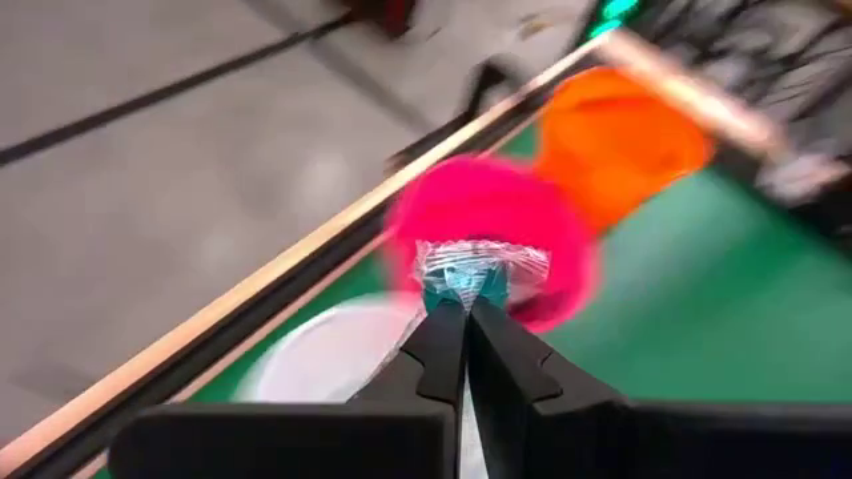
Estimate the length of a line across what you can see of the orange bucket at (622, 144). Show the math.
Physical size ≈ 13.7 cm
Edges: (559, 87), (658, 191)
Size in pixels = √((658 − 559)² + (191 − 87)²) = 144 px
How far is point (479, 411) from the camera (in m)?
0.087
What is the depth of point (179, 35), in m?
1.771
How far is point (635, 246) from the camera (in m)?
0.473
